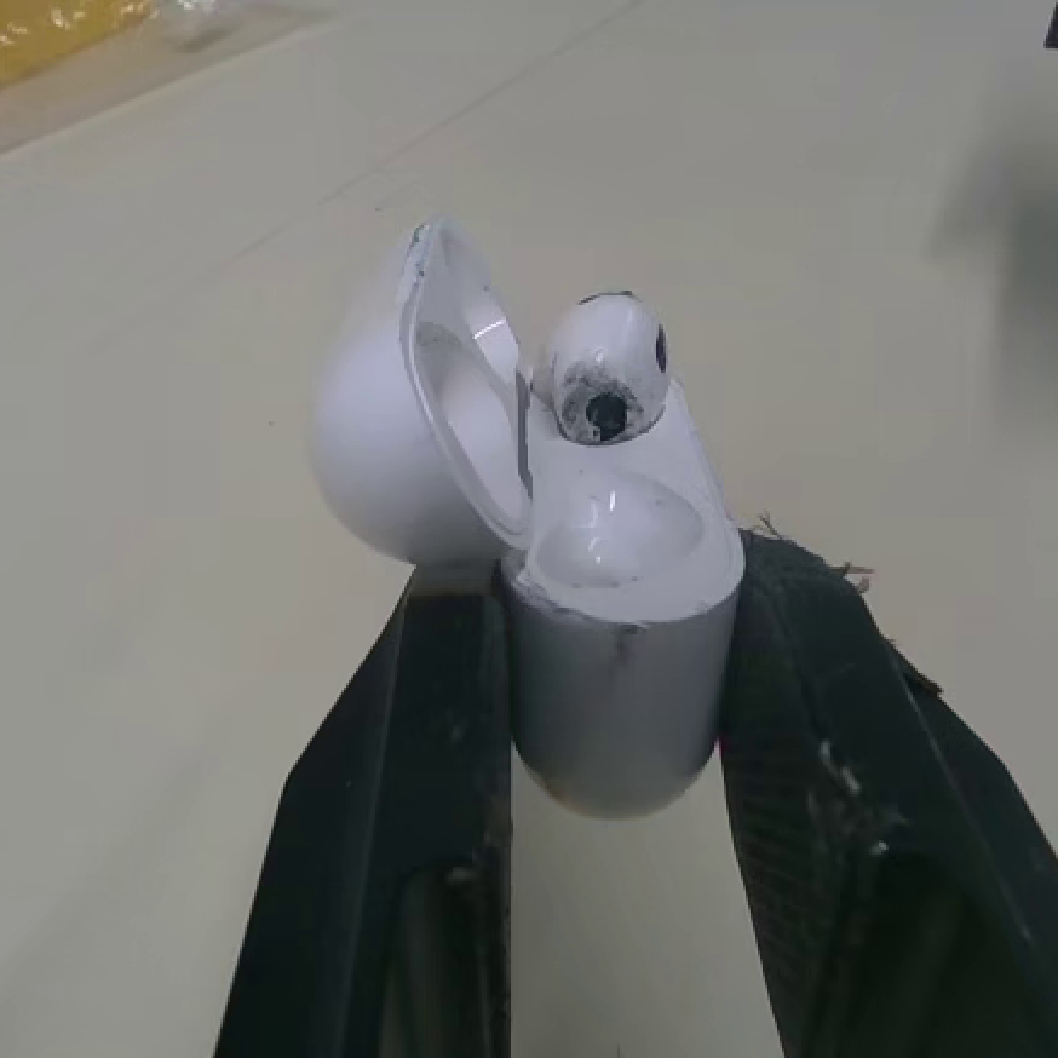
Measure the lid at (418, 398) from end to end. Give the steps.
Actual span ≈ 2.9 cm
Opposite edges: (415, 234), (423, 563)
Span in the image = √((423 − 415)² + (563 − 234)²) = 329 px
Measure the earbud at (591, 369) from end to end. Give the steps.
Actual span ≈ 1.2 cm
Opposite edges: (545, 369), (667, 369)
Span in the image = 667 − 545 = 122 px
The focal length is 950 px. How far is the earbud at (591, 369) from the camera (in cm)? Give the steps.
Distance = focal length × actual span ÷ span in the image = 950 × 1.2 ÷ 122 = 9.3 cm
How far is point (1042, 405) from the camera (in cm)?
24.5
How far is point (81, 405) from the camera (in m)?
0.259
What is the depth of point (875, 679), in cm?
6.7
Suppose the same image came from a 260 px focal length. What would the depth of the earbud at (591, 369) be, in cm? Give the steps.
Distance = focal length × actual span ÷ span in the image = 260 × 1.2 ÷ 122 = 2.6 cm
